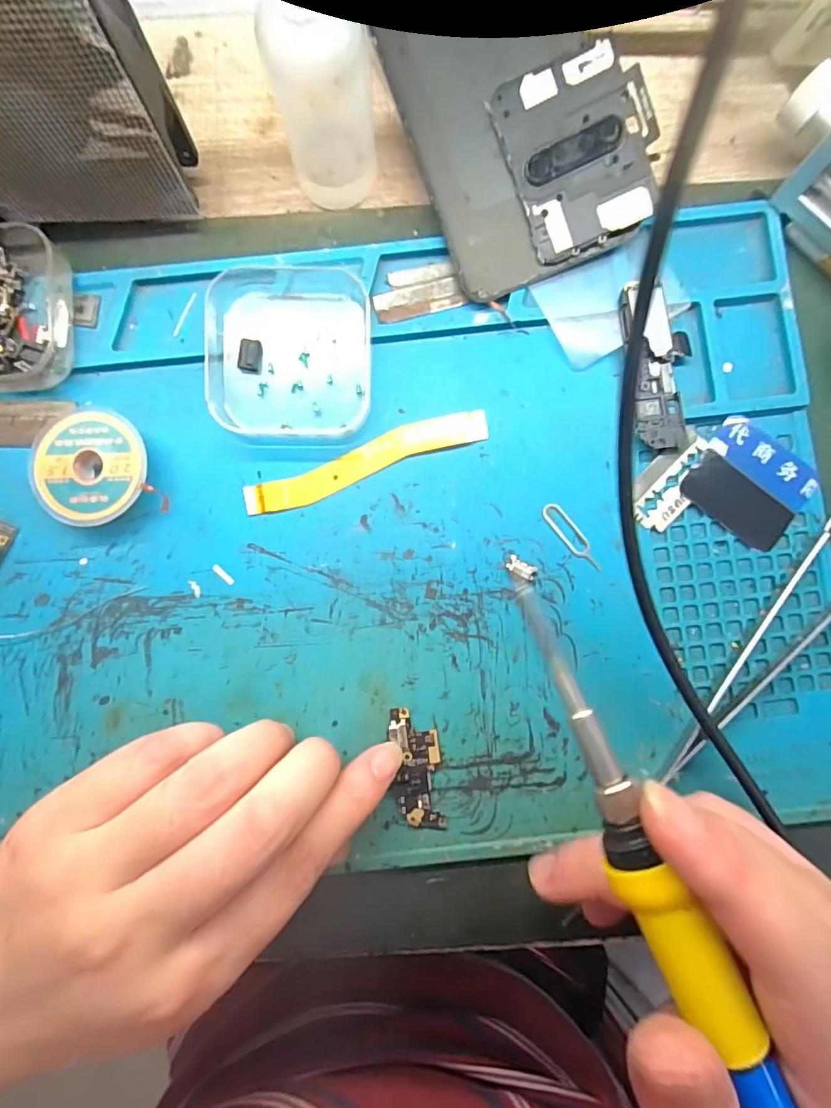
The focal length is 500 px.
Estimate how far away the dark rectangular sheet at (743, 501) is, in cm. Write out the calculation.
Opposite edges: (690, 469), (779, 539)
Real span ≈ 4.5 cm
Apparent span = √((779 − 690)² + (539 − 469)²) = 113 px
Distance = focal length × real span ÷ apparent span = 500 × 4.5 ÷ 113 = 19.9 cm
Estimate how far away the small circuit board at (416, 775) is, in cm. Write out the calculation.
Opposite edges: (406, 708), (417, 828)
Real span ≈ 4.6 cm
Apparent span = √((417 − 406)² + (828 − 708)²) = 121 px
Distance = focal length × real span ÷ apparent span = 500 × 4.6 ÷ 121 = 19.0 cm
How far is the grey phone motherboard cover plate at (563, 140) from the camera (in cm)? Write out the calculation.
Opposite edges: (552, 61), (614, 245)
Real span ≈ 7.5 cm
Apparent span = √((614 − 552)² + (245 − 61)²) = 194 px
Distance = focal length × real span ÷ apparent span = 500 × 7.5 ÷ 194 = 19.3 cm
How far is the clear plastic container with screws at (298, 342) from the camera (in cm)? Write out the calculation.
Opposite edges: (287, 266), (287, 438)
Real span ≈ 7.0 cm
Apparent span = 438 − 266 = 172 px
Distance = focal length × real span ÷ apparent span = 500 × 7.0 ÷ 172 = 20.3 cm
